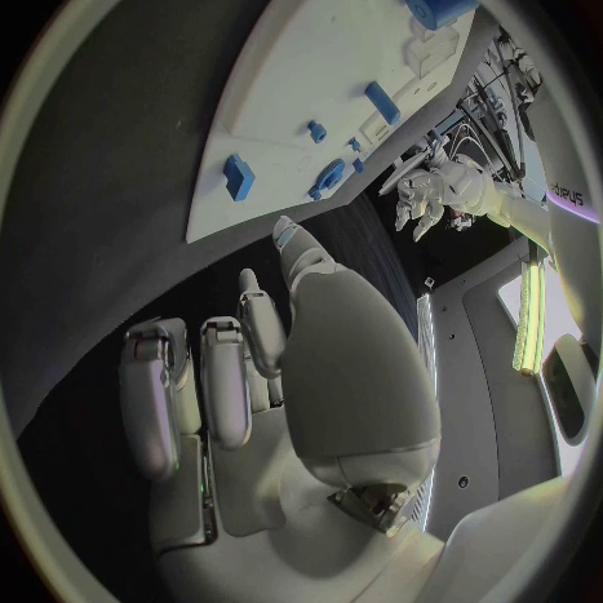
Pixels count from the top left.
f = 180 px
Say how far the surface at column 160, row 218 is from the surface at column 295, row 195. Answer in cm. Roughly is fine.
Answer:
22 cm
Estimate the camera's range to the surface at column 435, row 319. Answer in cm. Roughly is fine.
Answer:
218 cm
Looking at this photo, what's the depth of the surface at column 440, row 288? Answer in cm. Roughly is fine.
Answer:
256 cm
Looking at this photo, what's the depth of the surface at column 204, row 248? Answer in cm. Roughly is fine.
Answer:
22 cm
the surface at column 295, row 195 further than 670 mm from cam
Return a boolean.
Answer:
False
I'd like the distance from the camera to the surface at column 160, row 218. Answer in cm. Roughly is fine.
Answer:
11 cm
